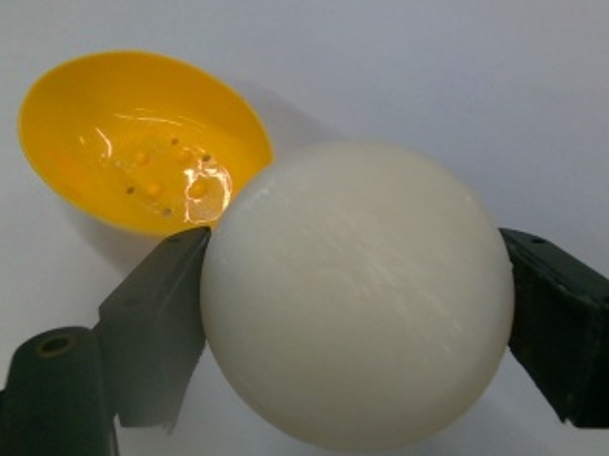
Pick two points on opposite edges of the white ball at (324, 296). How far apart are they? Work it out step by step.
True size: about 6.1 cm
Edges: (202, 296), (512, 296)
Size in the image = 512 - 202 = 310 px
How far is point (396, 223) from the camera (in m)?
0.076
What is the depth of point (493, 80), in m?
0.223
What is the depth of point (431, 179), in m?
0.080
